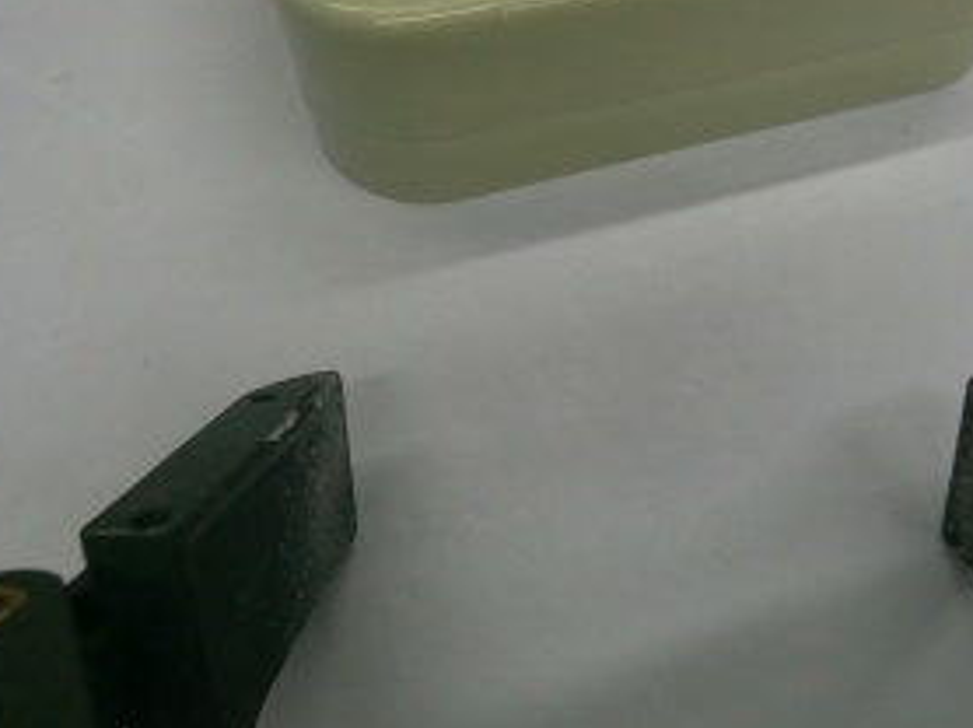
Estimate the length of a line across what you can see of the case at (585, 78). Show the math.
True size ≈ 10.9 cm
Opposite edges: (302, 78), (957, 78)
Size in pixels = 957 - 302 = 655 px
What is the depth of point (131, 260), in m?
0.117
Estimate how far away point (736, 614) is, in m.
0.097
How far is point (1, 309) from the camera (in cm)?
11.3
